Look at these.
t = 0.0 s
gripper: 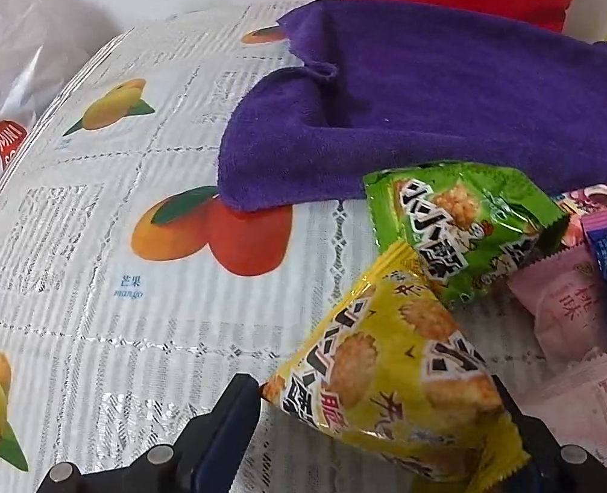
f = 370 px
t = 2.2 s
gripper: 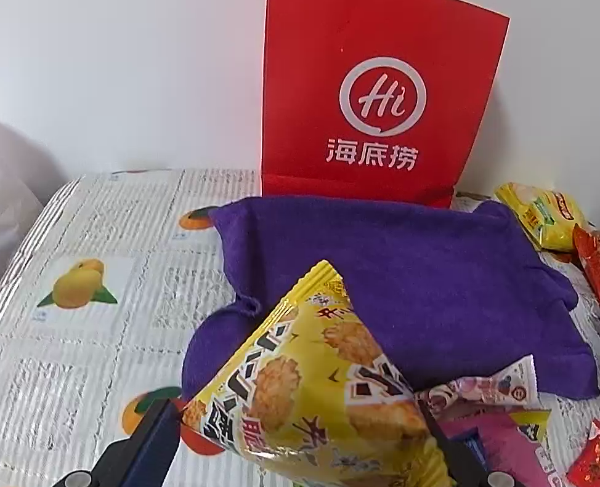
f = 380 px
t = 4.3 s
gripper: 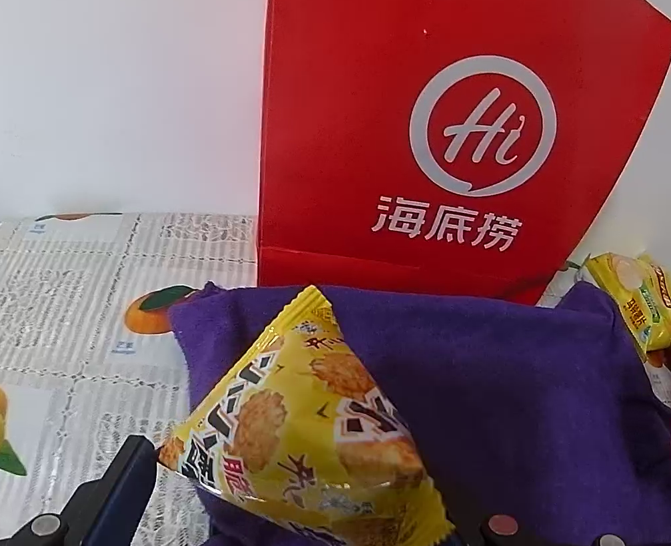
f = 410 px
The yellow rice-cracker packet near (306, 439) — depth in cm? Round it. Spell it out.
eight centimetres

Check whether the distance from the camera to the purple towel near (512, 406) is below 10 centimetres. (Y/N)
N

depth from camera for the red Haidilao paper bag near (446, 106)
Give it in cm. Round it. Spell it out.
nineteen centimetres

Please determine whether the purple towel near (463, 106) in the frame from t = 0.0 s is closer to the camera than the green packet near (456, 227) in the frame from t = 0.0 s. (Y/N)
N

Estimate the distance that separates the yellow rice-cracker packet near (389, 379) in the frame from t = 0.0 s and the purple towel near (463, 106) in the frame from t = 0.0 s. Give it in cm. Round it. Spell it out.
twenty centimetres

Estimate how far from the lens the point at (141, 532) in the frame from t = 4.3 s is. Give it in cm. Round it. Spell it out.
sixteen centimetres

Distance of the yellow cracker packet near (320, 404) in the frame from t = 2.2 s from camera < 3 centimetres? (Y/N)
N

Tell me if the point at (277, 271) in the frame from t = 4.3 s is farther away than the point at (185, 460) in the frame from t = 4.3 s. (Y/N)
Y

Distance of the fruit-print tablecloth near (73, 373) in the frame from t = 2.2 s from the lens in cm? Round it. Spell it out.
twenty-six centimetres

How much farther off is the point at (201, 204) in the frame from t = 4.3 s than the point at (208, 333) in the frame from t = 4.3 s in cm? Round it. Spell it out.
thirteen centimetres

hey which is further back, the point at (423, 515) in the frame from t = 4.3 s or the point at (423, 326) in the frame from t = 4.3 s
the point at (423, 326) in the frame from t = 4.3 s

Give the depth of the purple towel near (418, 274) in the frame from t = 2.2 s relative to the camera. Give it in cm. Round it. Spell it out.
thirty-seven centimetres

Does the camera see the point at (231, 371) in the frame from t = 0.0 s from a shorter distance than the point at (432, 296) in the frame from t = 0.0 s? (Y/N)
N

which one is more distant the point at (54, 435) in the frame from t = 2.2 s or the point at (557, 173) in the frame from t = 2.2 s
the point at (557, 173) in the frame from t = 2.2 s

